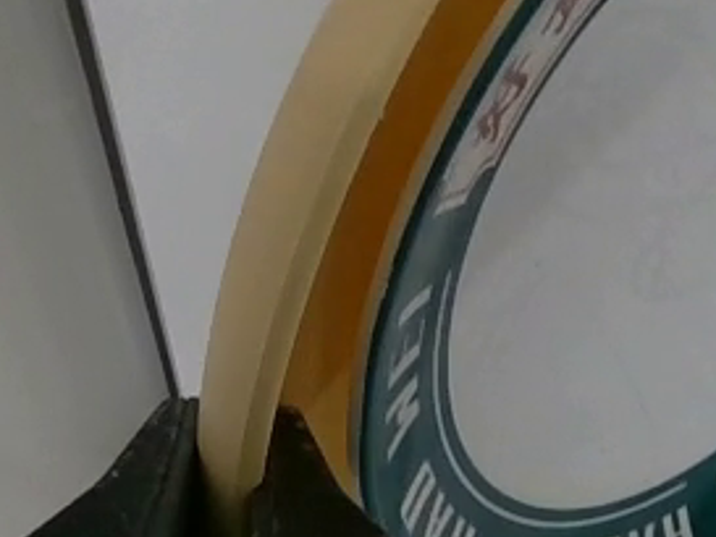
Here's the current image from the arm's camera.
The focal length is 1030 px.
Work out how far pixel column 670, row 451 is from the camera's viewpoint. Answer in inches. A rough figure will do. 9
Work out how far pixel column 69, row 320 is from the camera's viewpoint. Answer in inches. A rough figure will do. 22
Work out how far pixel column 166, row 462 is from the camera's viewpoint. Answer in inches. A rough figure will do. 4
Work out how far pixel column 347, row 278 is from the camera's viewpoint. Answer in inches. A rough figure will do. 5
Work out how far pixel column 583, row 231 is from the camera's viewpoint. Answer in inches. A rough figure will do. 7
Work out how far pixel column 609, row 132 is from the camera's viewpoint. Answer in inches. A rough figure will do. 7
